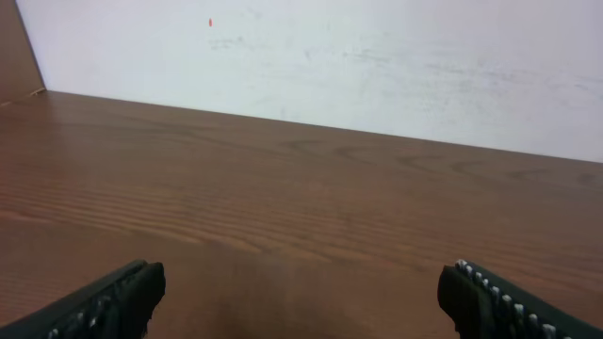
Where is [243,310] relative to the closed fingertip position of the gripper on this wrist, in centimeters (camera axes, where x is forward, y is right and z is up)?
(16.7, -5.1, -8.7)

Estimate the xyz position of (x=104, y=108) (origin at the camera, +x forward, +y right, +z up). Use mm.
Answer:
(580, -382, 117)

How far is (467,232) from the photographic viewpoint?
384 mm

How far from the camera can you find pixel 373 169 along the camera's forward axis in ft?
1.609

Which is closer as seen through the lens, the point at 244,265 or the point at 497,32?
the point at 244,265

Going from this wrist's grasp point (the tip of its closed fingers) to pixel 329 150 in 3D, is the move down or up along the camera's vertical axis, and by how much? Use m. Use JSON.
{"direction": "up", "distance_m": 0.068}

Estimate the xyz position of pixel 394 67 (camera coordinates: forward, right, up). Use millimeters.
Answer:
(548, 163, 184)

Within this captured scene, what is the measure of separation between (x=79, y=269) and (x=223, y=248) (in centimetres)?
12.9

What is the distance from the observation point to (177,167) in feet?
1.439

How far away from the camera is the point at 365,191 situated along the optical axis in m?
0.438

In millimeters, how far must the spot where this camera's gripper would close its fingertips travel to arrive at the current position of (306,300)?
201

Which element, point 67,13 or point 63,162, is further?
point 67,13

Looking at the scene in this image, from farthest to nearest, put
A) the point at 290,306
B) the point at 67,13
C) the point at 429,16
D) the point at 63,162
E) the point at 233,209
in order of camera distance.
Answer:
the point at 67,13, the point at 429,16, the point at 63,162, the point at 233,209, the point at 290,306

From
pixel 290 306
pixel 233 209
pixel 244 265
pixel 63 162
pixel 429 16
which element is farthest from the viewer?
pixel 429 16

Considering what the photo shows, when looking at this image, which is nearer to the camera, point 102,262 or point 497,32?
point 102,262

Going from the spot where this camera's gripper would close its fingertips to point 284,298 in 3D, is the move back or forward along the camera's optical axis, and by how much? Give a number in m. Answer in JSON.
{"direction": "forward", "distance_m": 0.182}

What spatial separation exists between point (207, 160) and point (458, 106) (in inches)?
18.22

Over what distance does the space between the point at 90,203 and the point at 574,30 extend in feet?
2.493

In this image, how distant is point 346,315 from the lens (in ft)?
0.882

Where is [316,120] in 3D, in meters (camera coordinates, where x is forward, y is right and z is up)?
(0.610, 0.024, 0.099)

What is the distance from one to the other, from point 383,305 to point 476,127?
455 mm

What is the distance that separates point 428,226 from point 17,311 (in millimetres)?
413

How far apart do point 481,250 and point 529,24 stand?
0.397m

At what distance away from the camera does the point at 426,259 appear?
0.337 meters

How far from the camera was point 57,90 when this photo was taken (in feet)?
2.040

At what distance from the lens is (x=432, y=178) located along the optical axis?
49.0cm

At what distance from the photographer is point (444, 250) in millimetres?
353
